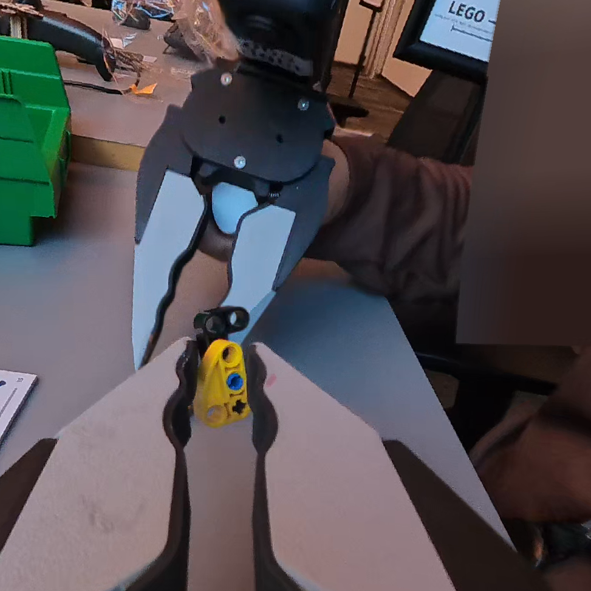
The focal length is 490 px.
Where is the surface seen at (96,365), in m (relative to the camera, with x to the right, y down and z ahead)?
(-0.113, 0.041, 0.260)

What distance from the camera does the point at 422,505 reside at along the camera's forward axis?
0.260 ft

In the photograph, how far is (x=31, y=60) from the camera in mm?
467

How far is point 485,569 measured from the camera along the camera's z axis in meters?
0.069

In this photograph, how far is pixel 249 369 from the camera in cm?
12.2

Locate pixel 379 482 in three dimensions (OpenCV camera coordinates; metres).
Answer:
(0.014, 0.033, 0.083)

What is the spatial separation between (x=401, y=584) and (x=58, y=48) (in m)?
0.849

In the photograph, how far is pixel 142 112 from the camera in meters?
0.646

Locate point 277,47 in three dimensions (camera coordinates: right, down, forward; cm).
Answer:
(-1.1, -10.0, 23.3)

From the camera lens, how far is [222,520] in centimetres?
19.5

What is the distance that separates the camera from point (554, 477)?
0.273 metres

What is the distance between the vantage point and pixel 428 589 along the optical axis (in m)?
0.064

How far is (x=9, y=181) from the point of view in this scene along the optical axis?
0.324 metres
